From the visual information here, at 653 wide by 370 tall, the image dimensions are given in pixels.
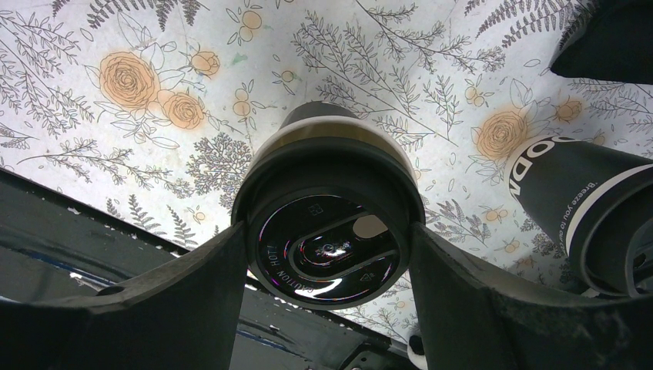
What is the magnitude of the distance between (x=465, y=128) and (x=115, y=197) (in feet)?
0.96

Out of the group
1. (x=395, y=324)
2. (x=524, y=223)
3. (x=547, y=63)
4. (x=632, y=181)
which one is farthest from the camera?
(x=395, y=324)

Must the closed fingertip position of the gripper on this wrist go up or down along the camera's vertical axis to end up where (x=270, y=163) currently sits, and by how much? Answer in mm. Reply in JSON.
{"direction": "up", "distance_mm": 28}

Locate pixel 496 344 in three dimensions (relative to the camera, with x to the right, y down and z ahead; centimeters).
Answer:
(3.5, 3.3, 7.0)

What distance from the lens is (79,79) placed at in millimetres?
233

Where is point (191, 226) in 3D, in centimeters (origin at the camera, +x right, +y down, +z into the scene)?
(-12.1, 3.3, 29.1)

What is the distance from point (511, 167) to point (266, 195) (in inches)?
8.92

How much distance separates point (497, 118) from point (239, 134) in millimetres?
207

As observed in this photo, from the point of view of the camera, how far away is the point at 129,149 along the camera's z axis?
0.26 meters

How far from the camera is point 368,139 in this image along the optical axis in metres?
0.14

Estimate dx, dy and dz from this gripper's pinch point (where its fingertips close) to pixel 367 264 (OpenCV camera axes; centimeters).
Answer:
(1.7, 1.4, -0.5)

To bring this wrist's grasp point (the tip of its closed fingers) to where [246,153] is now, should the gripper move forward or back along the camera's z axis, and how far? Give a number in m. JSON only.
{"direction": "forward", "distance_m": 0.116}

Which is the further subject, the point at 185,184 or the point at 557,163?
the point at 185,184

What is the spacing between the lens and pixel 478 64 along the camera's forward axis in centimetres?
24.8

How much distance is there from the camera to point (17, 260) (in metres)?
0.29

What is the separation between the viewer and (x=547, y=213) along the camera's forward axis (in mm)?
227

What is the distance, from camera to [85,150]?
0.835ft

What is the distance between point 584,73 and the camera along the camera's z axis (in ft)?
0.81

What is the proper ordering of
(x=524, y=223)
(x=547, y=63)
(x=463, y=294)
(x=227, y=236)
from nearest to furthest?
(x=463, y=294) → (x=227, y=236) → (x=547, y=63) → (x=524, y=223)

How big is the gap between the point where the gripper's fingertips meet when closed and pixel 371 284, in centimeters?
3.1

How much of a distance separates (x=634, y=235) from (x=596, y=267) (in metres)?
0.03

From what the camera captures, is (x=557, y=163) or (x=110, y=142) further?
(x=110, y=142)

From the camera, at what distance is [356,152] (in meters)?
0.13

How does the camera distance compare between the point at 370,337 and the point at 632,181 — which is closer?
the point at 632,181

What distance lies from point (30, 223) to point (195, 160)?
15.4 centimetres

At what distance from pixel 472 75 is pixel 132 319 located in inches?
10.37

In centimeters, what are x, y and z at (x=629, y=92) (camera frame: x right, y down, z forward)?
(24.3, -7.8, 26.7)
